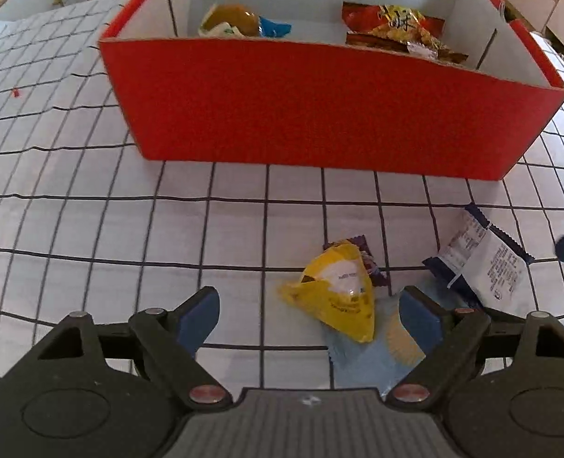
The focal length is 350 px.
Is pixel (175, 109) less than 30cm away from where the picture was taken? Reply YES or NO.
YES

Tell me by how much pixel (429, 38) is farther from the camera than pixel (113, 85). Give it in cm.
6.8cm

From where this photo was taken, how far away is pixel (142, 232) in cm?
21.6cm

Guess how far pixel (553, 207) is from the lens. Give it in cm.
23.4cm

Pixel (283, 156) from pixel (340, 69), distance in cm?
8.7cm

How far is pixel (340, 69) from me, looking through this camera in cm?
15.4cm

